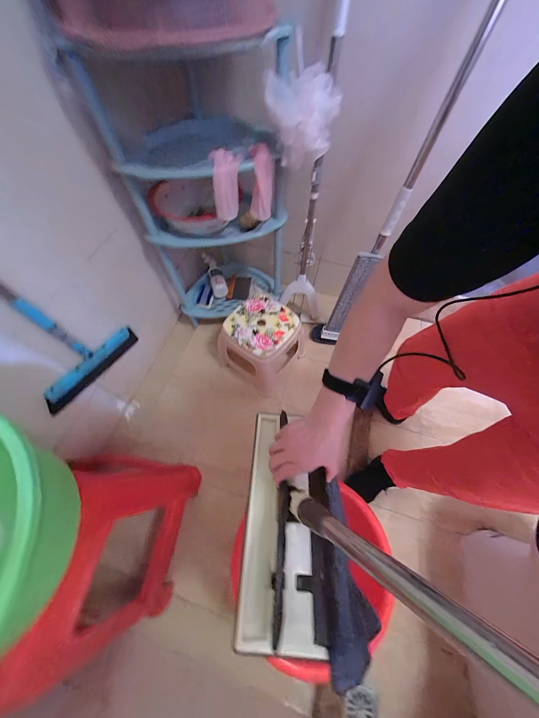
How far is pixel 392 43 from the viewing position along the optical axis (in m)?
0.547

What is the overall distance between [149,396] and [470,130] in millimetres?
1269

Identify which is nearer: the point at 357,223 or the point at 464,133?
the point at 464,133

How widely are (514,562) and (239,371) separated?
3.415ft

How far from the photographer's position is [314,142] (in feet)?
1.820

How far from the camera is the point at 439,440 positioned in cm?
92.3

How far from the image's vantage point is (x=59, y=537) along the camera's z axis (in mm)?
456

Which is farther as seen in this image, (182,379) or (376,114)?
(182,379)

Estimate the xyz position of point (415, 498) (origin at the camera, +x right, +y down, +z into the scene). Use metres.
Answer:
(0.525, 0.504, 0.854)

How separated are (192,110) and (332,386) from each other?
0.755 m

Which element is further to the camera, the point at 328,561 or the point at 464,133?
the point at 464,133

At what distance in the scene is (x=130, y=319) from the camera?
1.018m

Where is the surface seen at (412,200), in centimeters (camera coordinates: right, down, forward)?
(38.8, -43.2, 64.3)

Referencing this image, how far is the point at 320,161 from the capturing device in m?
0.656

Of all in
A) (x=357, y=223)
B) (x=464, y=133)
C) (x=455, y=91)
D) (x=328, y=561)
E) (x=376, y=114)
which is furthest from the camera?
(x=357, y=223)

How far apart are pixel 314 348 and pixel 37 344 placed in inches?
36.62

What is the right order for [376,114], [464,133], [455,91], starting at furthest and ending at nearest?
[376,114]
[464,133]
[455,91]

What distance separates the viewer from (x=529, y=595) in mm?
637

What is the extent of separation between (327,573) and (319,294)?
3.471 ft

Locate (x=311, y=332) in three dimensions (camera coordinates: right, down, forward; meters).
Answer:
(0.201, -0.125, 1.132)

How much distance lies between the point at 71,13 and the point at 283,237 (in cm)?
70.3

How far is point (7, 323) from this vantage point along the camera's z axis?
53.5 cm

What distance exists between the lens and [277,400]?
1.005m
